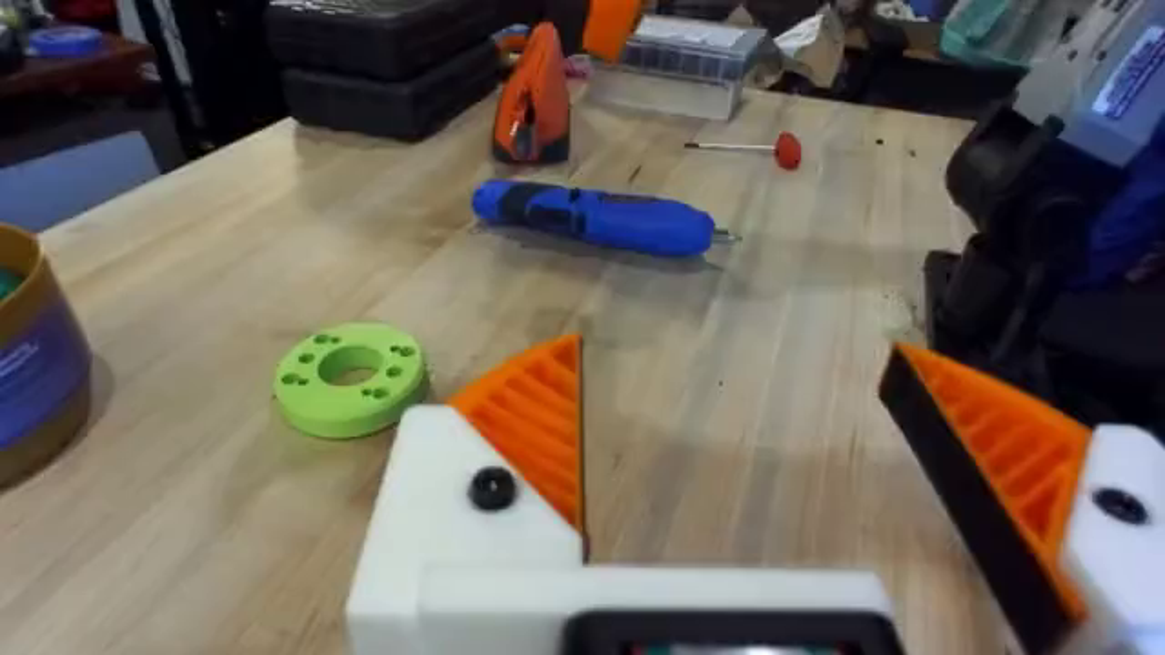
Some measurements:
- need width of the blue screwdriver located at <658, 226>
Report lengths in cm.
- 4.1 centimetres wide.
